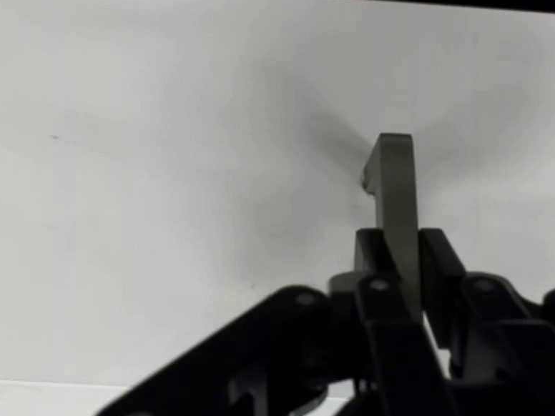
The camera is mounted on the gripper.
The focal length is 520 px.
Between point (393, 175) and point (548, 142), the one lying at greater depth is point (548, 142).
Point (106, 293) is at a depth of 0.197 m.
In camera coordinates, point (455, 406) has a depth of 0.079 m.
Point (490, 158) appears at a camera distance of 0.211 m.
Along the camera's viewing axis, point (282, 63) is 0.221 m out.
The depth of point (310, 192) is 0.207 m.
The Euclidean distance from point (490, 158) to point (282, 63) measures 0.095 m.
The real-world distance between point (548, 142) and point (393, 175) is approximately 0.085 m.
